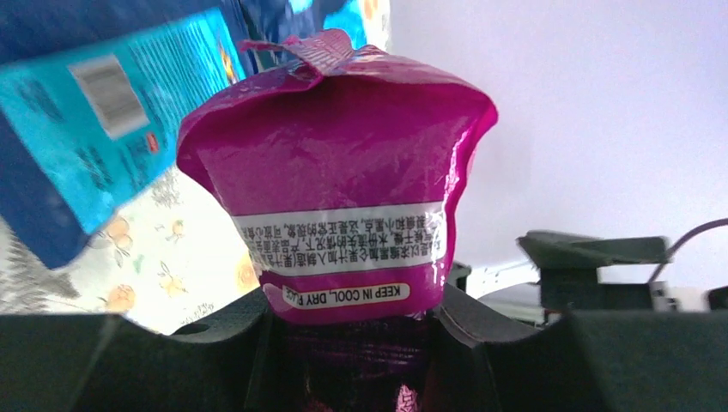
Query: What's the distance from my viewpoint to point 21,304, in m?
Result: 0.173
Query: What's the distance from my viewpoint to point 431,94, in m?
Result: 0.077
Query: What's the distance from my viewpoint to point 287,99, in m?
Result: 0.077
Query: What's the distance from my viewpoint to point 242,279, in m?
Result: 0.318
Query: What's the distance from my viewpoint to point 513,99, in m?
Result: 0.707
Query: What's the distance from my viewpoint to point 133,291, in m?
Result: 0.225
